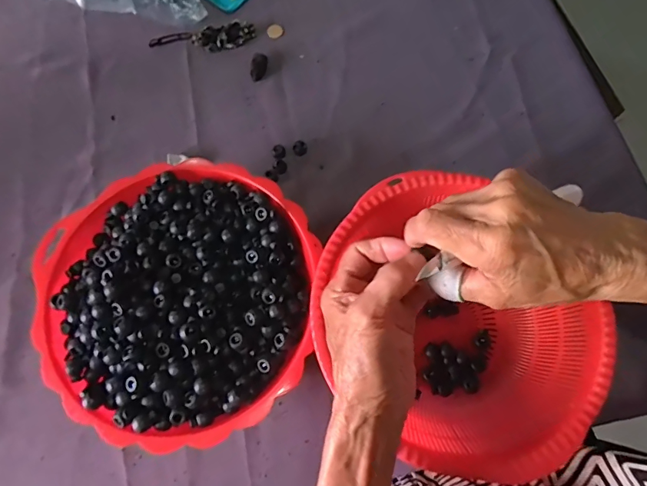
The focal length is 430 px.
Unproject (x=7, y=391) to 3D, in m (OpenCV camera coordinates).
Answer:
(-0.306, 0.144, 0.416)

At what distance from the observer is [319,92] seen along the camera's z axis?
20.28 inches

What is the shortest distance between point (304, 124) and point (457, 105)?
0.597 ft

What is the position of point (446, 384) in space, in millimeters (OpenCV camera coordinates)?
(113, 130, 395)

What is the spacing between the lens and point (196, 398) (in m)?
0.345

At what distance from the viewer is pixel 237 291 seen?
386 mm

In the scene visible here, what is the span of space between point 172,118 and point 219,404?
33.5 cm

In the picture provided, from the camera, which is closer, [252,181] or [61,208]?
[252,181]

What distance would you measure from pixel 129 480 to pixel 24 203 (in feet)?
1.030

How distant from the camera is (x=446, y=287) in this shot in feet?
0.851

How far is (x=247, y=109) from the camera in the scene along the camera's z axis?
511mm

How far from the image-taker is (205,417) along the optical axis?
34.7 centimetres

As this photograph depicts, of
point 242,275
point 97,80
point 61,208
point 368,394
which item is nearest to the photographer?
point 368,394

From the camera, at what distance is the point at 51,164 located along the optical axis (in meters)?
0.492

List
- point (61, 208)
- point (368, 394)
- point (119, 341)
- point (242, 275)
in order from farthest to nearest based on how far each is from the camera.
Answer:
1. point (61, 208)
2. point (242, 275)
3. point (119, 341)
4. point (368, 394)

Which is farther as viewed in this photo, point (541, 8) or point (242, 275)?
point (541, 8)

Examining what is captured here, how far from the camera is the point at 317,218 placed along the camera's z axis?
47.5 centimetres

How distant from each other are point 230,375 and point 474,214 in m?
0.240

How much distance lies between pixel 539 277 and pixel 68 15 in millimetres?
631

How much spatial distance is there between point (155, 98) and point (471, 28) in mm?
400

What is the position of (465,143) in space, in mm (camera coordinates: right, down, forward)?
(161, -113, 486)

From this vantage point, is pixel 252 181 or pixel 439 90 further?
pixel 439 90

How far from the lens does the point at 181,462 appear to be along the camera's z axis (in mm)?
394
